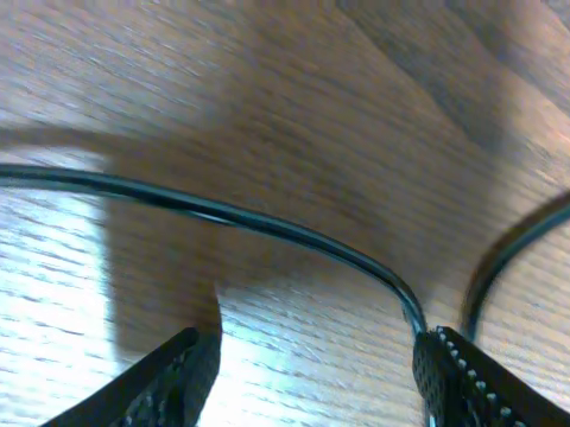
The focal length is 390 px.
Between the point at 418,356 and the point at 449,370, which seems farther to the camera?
the point at 418,356

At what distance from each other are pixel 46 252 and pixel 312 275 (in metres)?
0.06

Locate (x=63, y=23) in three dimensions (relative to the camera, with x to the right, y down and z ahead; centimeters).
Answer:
(-4.3, -3.7, 7.8)

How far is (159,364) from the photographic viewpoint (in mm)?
74

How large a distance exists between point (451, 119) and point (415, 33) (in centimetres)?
2.2

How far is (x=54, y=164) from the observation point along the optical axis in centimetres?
8.4

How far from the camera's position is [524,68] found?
3.64 inches

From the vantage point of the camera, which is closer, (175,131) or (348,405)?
(175,131)

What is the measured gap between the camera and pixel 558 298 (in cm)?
11.2

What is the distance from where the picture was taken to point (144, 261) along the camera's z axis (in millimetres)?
92

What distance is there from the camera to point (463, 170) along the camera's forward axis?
3.81 inches

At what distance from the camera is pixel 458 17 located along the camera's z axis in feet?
0.29

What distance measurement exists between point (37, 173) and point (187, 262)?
0.04m

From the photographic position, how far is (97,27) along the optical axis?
79 mm

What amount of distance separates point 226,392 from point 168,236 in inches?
1.78

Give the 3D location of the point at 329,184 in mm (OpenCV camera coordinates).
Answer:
(11, -7, 93)

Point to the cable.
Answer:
(230,214)
